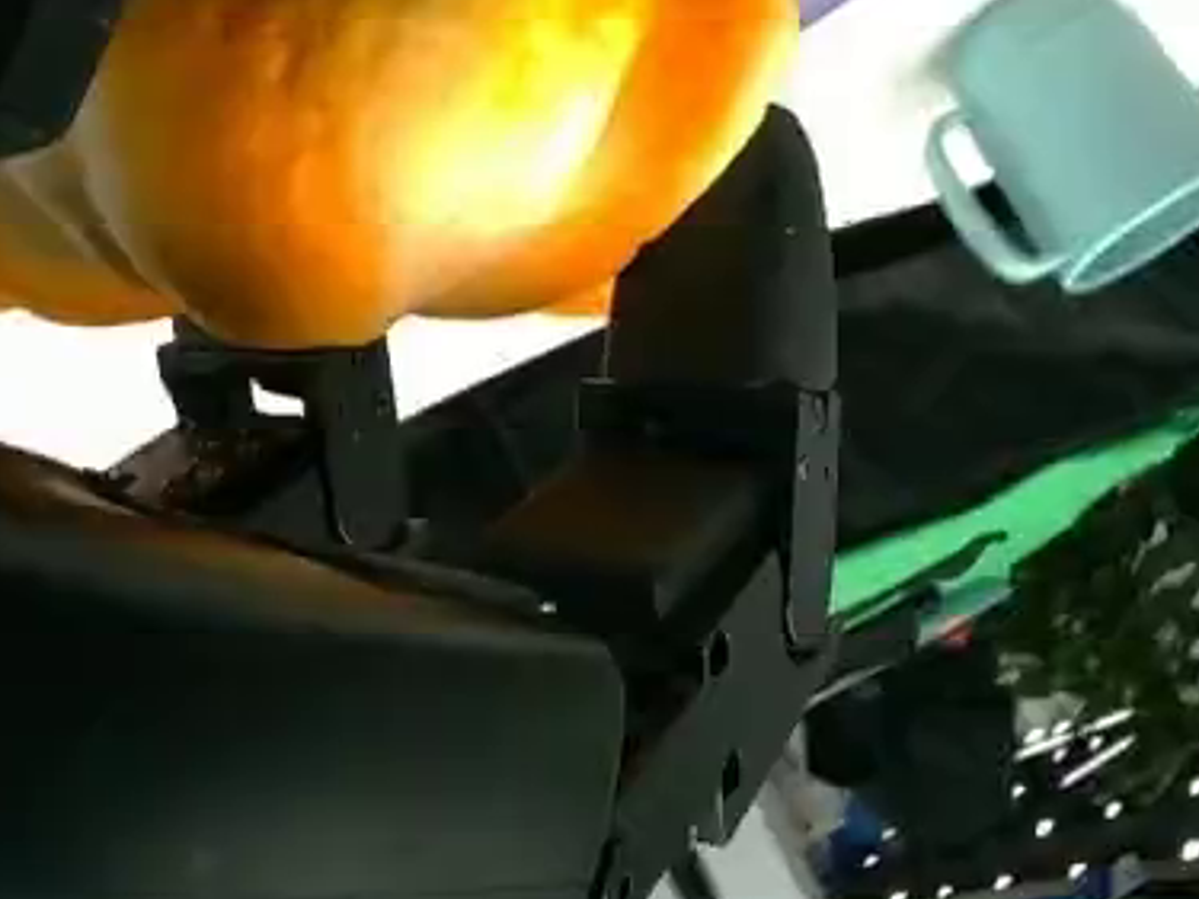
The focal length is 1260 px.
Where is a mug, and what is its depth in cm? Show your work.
Pixel: (1111, 158)
Edge pixels: (963, 26), (1158, 255)
Apparent span = √((1158 - 963)² + (255 - 26)²) = 301 px
Physical span ≈ 10.8 cm
Distance = focal length · physical span / apparent span = 1260 · 10.8 / 301 = 45.2 cm
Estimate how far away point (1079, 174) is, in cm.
42.3
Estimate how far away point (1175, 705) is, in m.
4.177
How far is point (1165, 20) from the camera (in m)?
0.544
